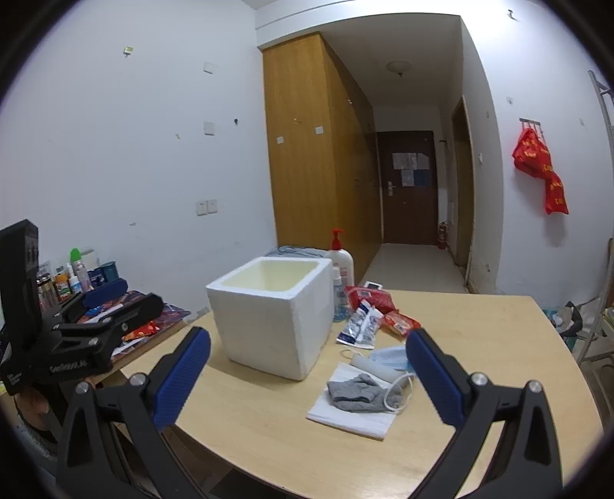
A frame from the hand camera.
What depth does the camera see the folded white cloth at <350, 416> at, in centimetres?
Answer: roughly 27.2 centimetres
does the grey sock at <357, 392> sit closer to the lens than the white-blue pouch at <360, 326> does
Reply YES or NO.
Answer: YES
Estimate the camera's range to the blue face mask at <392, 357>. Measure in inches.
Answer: roughly 14.4 inches
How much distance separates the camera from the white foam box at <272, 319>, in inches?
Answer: roughly 13.1 inches
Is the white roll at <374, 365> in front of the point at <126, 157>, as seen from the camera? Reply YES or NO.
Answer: YES
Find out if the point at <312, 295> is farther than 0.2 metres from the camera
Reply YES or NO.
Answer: YES
